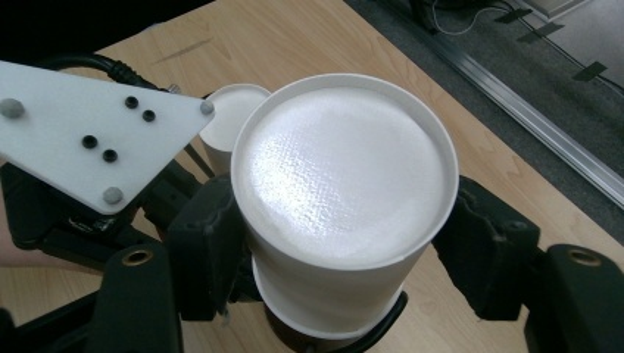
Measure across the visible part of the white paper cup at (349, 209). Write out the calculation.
Physical size ≈ 5.3 cm
Edges: (237, 140), (419, 253)
Size in the image = √((419 - 237)² + (253 - 140)²) = 214 px
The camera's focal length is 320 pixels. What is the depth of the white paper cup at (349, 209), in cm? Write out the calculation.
Depth = focal length × physical size / size in the image = 320 × 5.3 / 214 = 7.9 cm
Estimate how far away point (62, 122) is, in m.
0.10
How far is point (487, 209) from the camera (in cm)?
7.6
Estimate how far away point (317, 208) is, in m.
0.08
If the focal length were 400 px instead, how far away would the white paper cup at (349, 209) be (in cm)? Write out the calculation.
Depth = focal length × physical size / size in the image = 400 × 5.3 / 214 = 9.9 cm
